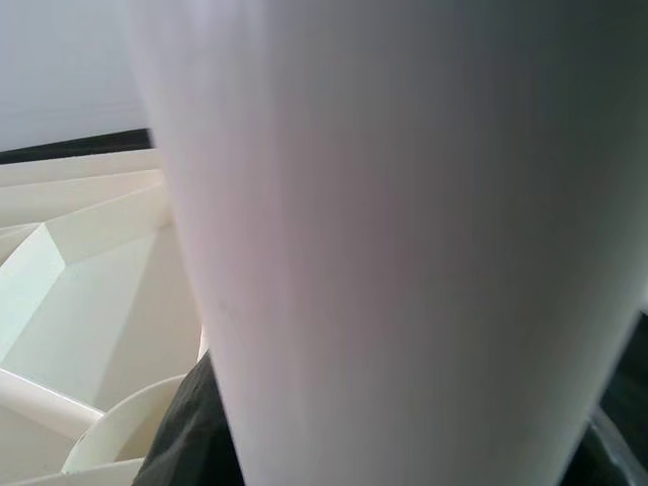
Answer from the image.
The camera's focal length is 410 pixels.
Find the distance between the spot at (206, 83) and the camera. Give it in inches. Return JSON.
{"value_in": 2.9}

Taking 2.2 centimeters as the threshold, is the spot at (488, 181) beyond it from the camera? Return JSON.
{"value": true}

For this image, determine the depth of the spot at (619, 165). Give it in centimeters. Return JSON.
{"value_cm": 5.0}

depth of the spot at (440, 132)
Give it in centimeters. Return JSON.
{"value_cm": 4.4}

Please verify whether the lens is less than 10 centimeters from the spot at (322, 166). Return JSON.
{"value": true}

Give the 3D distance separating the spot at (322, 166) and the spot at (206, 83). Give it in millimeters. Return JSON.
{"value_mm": 39}

